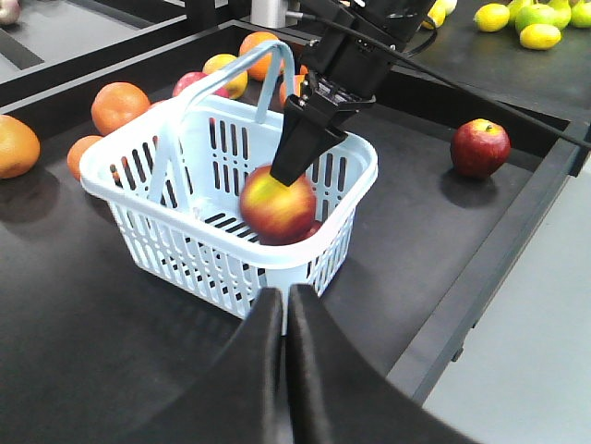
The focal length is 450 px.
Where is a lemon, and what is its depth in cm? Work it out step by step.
Pixel: (538, 36)
Edge pixels: (540, 24), (540, 49)
Size in the image = 49 - 24 = 25 px
Actual size: about 5.2 cm
Distance from the camera = focal length * actual size / size in the image = 450 * 5.2 / 25 = 93.6 cm
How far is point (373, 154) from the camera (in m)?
0.448
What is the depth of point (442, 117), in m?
0.776
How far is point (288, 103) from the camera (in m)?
0.372
